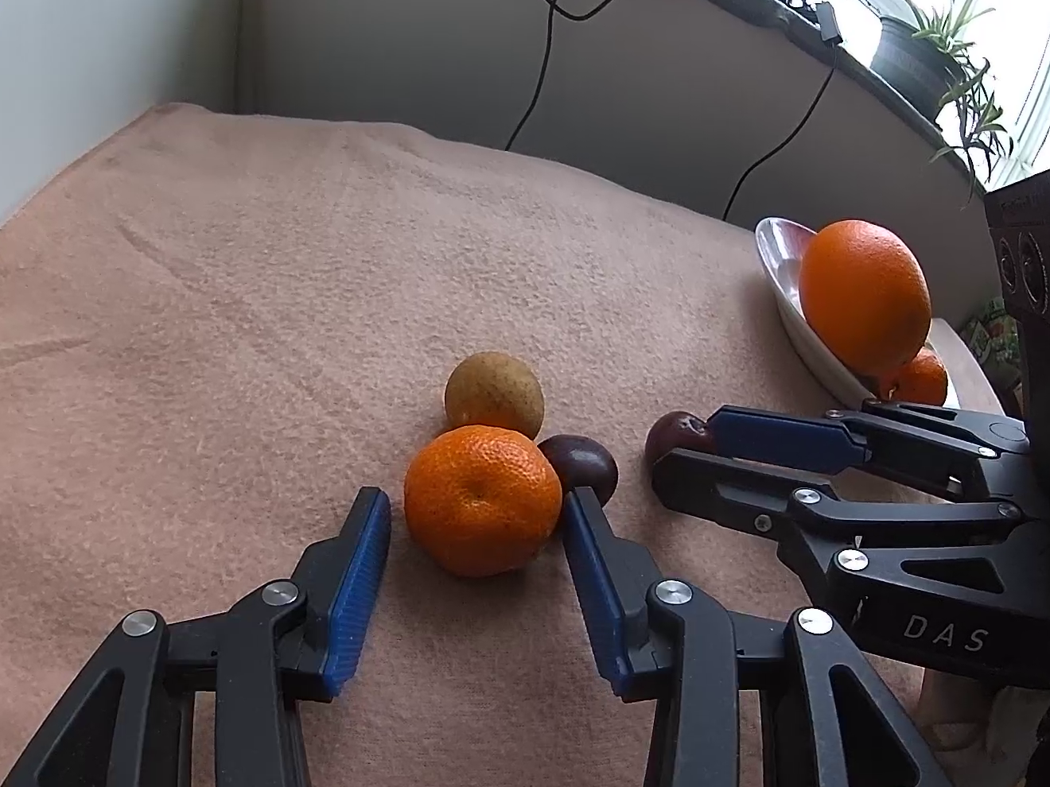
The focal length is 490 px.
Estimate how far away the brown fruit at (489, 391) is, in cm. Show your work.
True size ≈ 2.8 cm
Opposite edges: (446, 385), (544, 399)
Size in the image = sqrt((544 - 446)^2 + (399 - 385)^2) = 99 px
Distance = focal length * true size / size in the image = 490 * 2.8 / 99 = 13.9 cm
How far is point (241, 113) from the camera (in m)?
0.381
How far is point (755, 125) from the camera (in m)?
0.378
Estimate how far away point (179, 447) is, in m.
0.116
